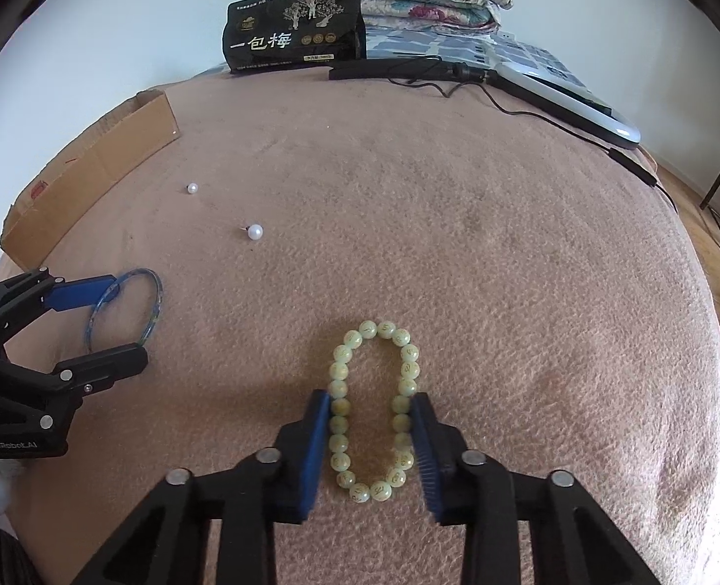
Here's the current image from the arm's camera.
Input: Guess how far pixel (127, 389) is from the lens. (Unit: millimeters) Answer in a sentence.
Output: From where the picture was taken, pixel (127, 389) is about 122 millimeters away.
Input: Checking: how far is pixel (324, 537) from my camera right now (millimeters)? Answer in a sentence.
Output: The estimated depth of pixel (324, 537) from the camera is 87 millimeters.
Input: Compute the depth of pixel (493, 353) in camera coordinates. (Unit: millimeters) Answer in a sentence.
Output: Along the camera's viewing axis, pixel (493, 353) is 124 millimeters out.
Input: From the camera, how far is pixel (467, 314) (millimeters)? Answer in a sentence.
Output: The range from the camera to pixel (467, 314) is 135 millimeters.
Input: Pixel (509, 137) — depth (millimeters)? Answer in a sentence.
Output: From the viewpoint of this photo, pixel (509, 137) is 234 millimeters away.
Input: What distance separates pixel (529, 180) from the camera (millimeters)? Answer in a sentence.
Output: The distance from the camera to pixel (529, 180) comes out to 194 millimeters.
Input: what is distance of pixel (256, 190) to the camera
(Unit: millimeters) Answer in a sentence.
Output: The depth at pixel (256, 190) is 196 millimeters.
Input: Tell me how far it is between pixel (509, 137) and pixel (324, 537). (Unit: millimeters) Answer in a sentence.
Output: Between pixel (509, 137) and pixel (324, 537), the distance is 319 millimeters.
